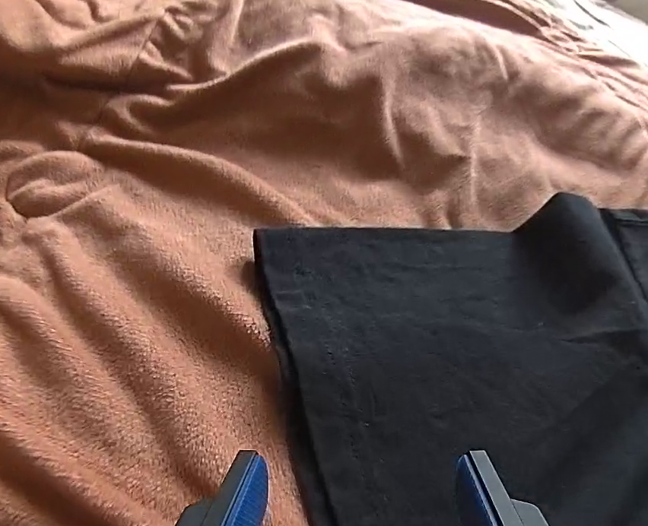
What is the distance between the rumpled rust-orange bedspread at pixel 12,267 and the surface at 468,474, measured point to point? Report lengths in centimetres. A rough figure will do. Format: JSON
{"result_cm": 19}
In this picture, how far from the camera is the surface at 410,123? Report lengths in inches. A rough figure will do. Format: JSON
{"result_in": 10}
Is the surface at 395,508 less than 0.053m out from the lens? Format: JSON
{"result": false}
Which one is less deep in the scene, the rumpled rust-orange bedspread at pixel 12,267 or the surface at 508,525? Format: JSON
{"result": "surface at 508,525"}
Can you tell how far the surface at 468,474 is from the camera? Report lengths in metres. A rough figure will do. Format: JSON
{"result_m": 0.10}
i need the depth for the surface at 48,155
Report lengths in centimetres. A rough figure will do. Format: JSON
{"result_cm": 21}
